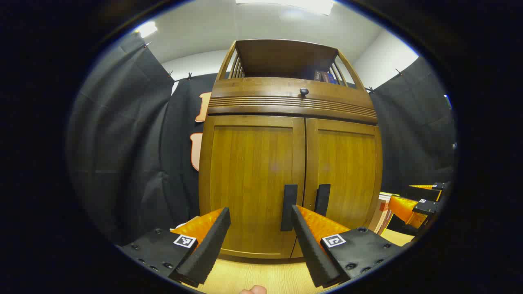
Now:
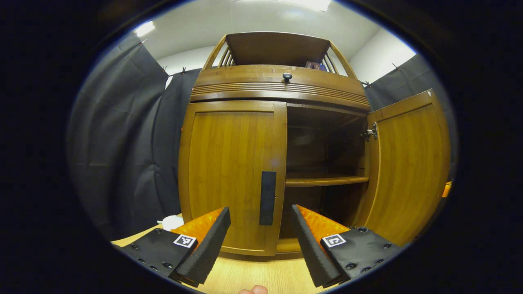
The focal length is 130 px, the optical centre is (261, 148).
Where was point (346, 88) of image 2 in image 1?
[357, 102]
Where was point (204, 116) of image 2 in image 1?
[224, 130]
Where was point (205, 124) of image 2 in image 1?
[226, 138]
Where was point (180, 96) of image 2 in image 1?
[188, 102]
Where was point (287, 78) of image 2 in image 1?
[304, 93]
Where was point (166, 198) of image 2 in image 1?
[174, 205]
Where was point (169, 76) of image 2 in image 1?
[175, 81]
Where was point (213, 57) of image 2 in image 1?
[225, 66]
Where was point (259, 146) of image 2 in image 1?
[280, 160]
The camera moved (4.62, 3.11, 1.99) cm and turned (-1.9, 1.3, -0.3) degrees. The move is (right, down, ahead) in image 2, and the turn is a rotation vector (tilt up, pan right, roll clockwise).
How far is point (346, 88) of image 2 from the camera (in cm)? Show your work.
In image 1: (357, 102)
Lens distortion: too large to triangulate
Depth by eye ~ 31.7 cm
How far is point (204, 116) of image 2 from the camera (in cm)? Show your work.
In image 1: (224, 130)
Lens distortion: too large to triangulate
Depth by eye ~ 32.4 cm
